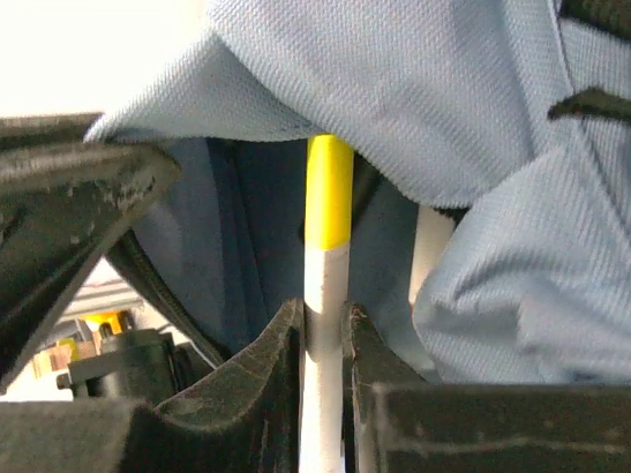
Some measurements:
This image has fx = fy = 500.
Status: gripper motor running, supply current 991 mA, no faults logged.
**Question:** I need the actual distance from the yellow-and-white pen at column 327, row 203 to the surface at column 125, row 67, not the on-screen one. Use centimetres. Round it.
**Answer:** 46 centimetres.

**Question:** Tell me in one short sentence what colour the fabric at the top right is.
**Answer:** The fabric at the top right is a light greyish blue.

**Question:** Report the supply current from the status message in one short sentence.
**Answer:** The supply current is 991 mA.

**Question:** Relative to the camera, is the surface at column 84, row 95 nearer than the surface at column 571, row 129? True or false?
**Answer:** False.

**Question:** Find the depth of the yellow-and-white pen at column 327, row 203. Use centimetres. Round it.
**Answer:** 13 centimetres.

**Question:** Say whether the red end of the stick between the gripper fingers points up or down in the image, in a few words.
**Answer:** That end is yellow, not red; it points up.

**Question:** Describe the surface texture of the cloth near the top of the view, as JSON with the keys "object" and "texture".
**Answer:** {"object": "cloth", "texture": "fine woven"}

